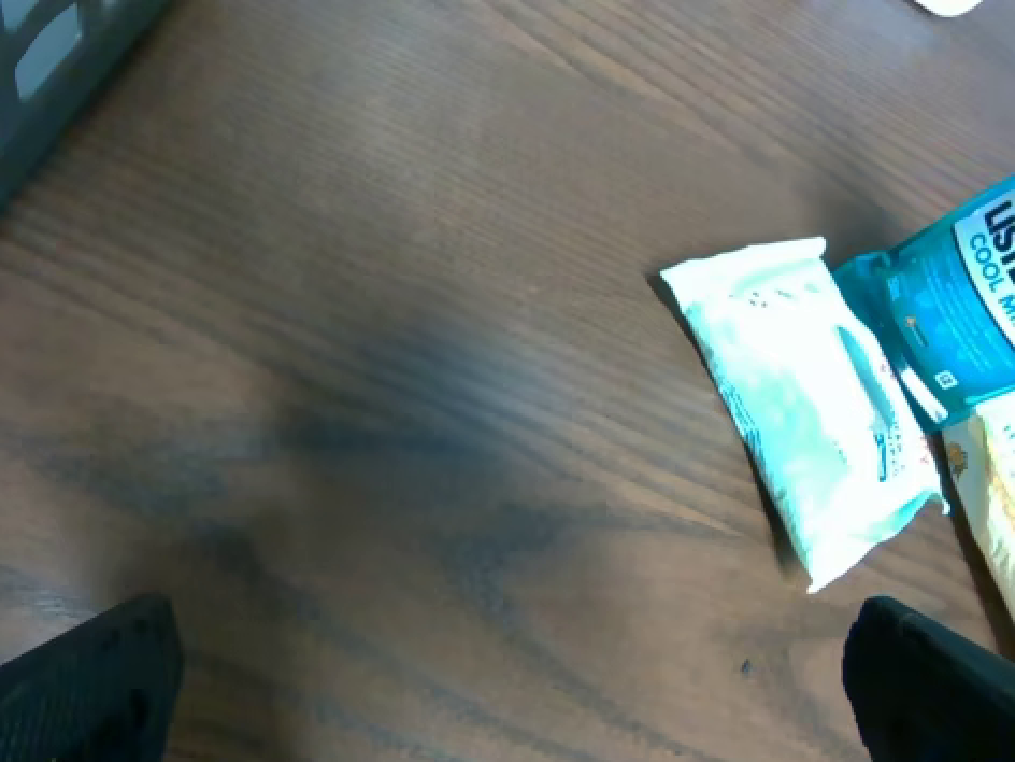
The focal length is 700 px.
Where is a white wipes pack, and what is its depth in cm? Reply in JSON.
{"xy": [801, 373], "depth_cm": 24.0}
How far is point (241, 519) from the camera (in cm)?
18.5
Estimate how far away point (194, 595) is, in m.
0.175
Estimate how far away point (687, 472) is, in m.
0.246
